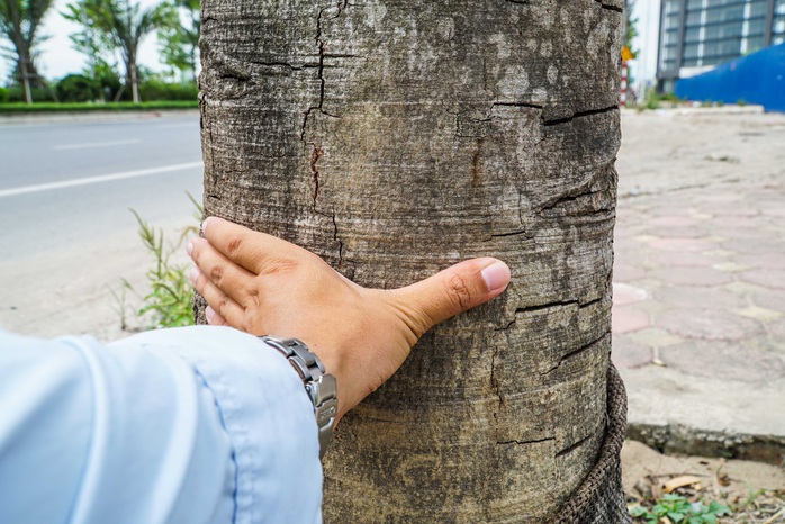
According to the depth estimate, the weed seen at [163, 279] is 50.0 inches from the camera.
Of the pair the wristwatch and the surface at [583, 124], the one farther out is the surface at [583, 124].
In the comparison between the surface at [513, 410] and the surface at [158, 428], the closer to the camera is the surface at [158, 428].
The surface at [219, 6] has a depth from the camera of 25.2 inches.
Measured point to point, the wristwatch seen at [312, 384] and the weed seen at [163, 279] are 30.7 inches apart.
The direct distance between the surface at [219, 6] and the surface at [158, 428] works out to 11.8 inches.
